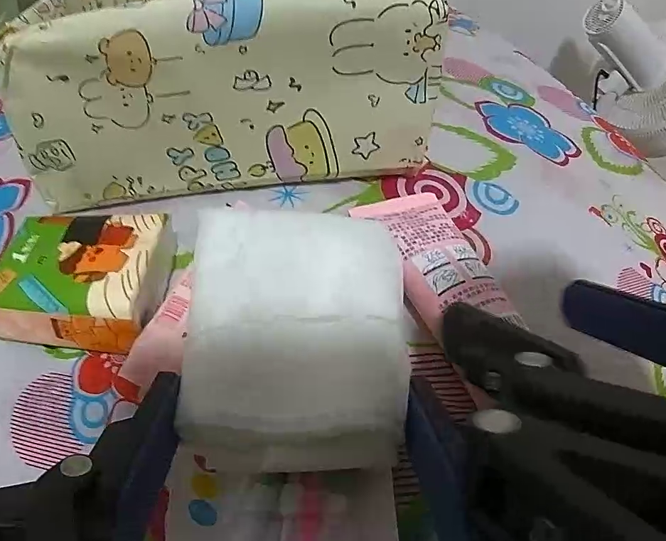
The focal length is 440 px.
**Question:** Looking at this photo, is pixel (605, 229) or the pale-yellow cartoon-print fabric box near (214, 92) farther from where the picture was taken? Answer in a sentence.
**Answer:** Pixel (605, 229) is the more distant one.

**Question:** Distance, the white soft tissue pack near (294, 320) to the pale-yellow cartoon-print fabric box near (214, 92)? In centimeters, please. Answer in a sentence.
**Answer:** That's roughly 10.3 centimetres.

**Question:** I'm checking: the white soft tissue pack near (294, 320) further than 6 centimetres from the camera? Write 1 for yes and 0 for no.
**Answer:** 1

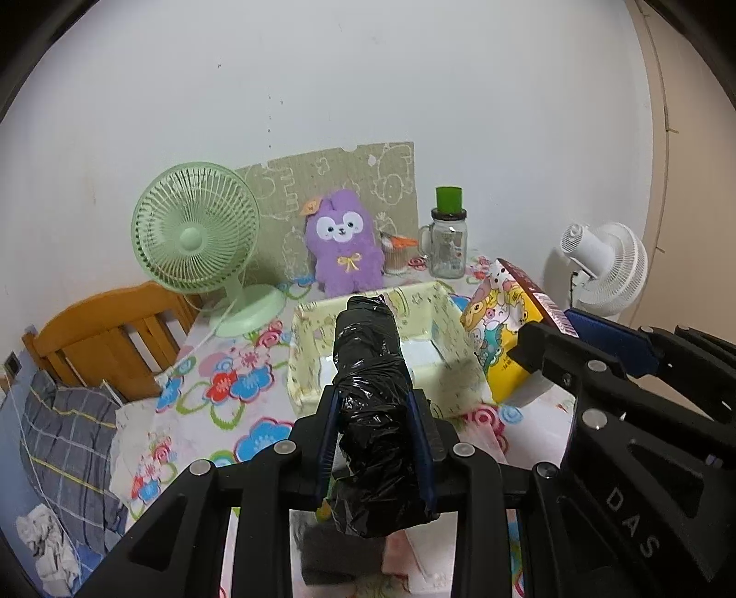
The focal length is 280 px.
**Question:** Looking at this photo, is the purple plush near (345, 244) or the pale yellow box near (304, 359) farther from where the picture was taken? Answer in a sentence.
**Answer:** The purple plush is the more distant one.

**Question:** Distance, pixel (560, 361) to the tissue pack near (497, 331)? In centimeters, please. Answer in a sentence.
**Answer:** That's roughly 5.5 centimetres.

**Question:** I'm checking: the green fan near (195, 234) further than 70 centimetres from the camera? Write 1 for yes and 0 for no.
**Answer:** 0

